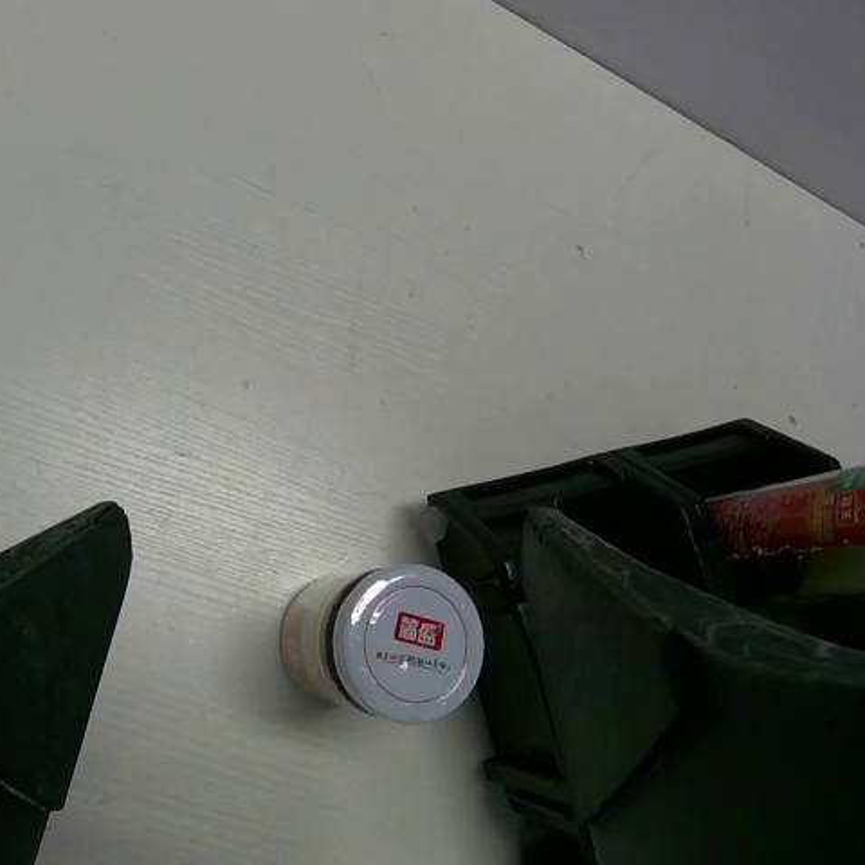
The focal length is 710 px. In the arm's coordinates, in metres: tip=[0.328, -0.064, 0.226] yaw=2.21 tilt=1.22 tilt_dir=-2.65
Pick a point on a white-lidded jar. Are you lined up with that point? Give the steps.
White-lidded jar: pixel (384, 640)
Spot straight below the gripper: (171, 599)
Gap right in the image ≈ 0.069 m
Gap up in the image ≈ -0.020 m
Image right, in the arm's axes = (cos(yaw), sin(yaw)) = (cos(2.21), sin(2.21)) = (-0.597, 0.803)
Image up, in the arm's axes = (-sin(yaw), cos(yaw)) = (-0.803, -0.597)
Move = gap right · image right + gap up · image up = 0.069 · (-0.597, 0.803) + (-0.020) · (-0.803, -0.597) = (-0.025, 0.067) m
Target = tip + move = (0.328, -0.064) + (-0.025, 0.067) = (0.303, 0.003) m
Distance to move = √((-0.025)² + 0.067²) = 0.072 m
Lined up (within 0.02 m)? 0.072 ≥ 0.02, so no
